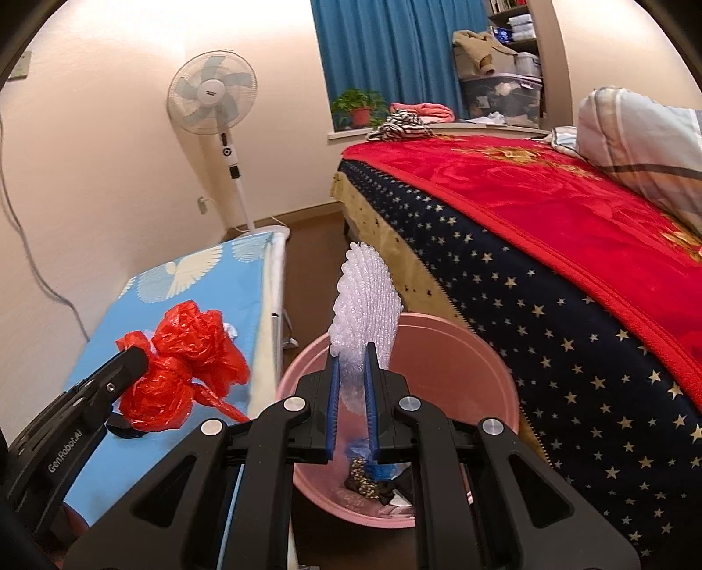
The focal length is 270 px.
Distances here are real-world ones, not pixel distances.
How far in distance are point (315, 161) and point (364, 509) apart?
1.605m

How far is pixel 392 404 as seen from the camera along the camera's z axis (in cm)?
7.9

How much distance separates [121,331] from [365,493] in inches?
21.67

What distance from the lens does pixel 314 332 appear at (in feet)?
2.838

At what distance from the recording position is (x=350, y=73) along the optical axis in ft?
5.430

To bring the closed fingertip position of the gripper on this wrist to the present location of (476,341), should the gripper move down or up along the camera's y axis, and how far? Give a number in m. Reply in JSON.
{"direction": "down", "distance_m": 0.025}

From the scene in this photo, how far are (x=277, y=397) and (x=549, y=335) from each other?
0.264 m

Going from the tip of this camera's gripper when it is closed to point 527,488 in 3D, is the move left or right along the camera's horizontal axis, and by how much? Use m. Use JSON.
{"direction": "right", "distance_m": 0.045}

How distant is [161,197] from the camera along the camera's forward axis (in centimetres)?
81.5

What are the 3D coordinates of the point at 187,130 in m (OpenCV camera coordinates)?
(-0.788, -0.764, 0.965)

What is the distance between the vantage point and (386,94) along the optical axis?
5.852ft

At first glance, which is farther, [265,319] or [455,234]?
[265,319]

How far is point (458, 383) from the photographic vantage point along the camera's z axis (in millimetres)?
312

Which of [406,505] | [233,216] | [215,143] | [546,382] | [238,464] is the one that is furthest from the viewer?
[233,216]

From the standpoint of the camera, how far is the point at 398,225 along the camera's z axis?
472 millimetres

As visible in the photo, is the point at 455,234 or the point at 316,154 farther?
the point at 316,154

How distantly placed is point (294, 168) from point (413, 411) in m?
1.606

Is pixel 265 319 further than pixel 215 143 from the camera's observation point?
No

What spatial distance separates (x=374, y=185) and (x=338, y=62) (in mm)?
1867

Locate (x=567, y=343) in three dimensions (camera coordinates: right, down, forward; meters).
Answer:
(0.162, 0.041, 0.150)

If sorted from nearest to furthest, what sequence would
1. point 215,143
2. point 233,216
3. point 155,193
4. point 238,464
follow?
1. point 238,464
2. point 155,193
3. point 215,143
4. point 233,216

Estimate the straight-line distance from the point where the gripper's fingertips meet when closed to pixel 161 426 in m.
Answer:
0.142

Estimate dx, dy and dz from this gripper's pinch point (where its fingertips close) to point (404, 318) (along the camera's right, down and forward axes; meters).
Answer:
(0.068, 0.002, 0.210)

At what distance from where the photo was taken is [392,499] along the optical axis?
346 millimetres

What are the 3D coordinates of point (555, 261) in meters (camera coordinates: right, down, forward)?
(0.166, -0.021, 0.171)

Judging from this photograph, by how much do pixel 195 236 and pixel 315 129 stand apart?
0.897m

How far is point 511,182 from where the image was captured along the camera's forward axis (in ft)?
1.026
